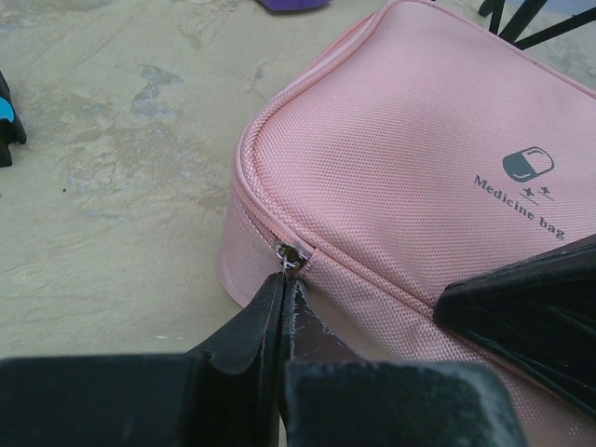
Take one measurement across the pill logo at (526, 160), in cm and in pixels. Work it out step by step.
Real size ≈ 1.6 cm
Opposite edges: (523, 150), (533, 178)
Size in the image = √((533 − 523)² + (178 − 150)²) = 30 px
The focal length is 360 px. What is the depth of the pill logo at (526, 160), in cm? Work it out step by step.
Depth = focal length × real size ÷ size in the image = 360 × 1.6 ÷ 30 = 19.2 cm
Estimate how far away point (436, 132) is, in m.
0.17
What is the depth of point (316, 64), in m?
0.17
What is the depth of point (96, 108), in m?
0.25
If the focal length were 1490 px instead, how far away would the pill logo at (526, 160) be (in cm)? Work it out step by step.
Depth = focal length × real size ÷ size in the image = 1490 × 1.6 ÷ 30 = 79.5 cm
